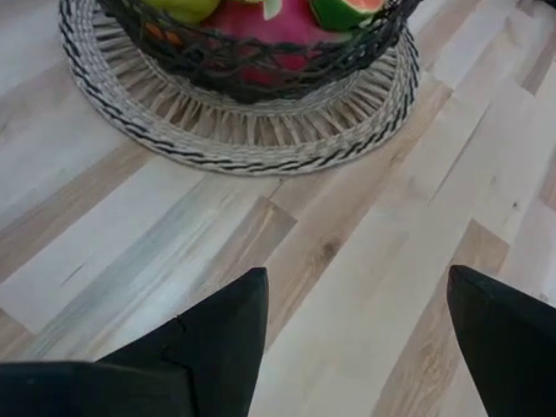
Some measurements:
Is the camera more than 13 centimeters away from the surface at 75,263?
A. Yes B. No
A

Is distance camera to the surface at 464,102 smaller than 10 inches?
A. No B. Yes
A

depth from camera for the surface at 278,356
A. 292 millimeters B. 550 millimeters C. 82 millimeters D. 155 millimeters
A

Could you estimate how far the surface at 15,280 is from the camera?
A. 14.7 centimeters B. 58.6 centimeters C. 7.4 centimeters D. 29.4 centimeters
D

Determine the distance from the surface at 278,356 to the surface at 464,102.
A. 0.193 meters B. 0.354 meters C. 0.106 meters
B

